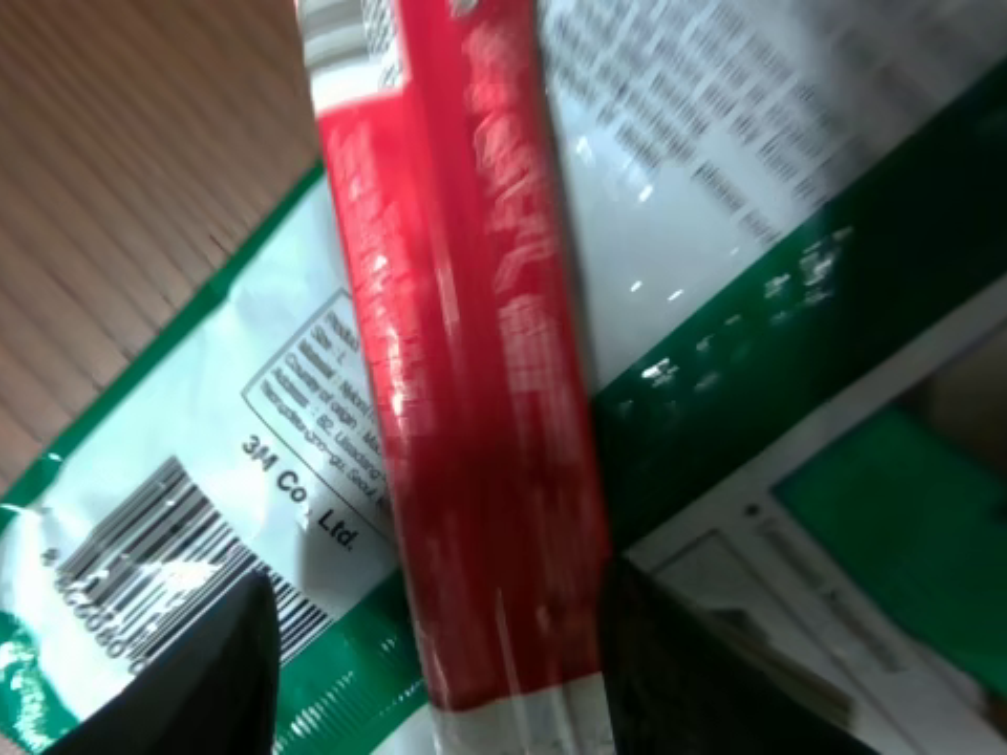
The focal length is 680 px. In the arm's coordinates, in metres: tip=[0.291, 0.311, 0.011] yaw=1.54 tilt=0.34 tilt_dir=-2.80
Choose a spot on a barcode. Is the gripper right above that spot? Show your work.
Barcode: at (160, 558)
Going straight down, the gripper lands at: (420, 624)
Offset right in the image ~ -0.043 m
Offset up in the image ~ 0.004 m
Image right, in the arm's axes = (cos(yaw), sin(yaw)) = (cos(1.54), sin(1.54)) = (0.031, 1.000)
Image up, in the arm's axes = (-sin(yaw), cos(yaw)) = (-1.000, 0.031)
Move = offset right * image right + offset up * image up = -0.043 * (0.031, 1.000) + 0.004 * (-1.000, 0.031) = (-0.005, -0.043) m
New position = tip + move = (0.291, 0.311) + (-0.005, -0.043) = (0.286, 0.268) m
Length of the move = sqrt((-0.005)**2 + (-0.043)**2) = 0.043 m
Lined up (within 0.02 m)? 0.043 >= 0.02, so no
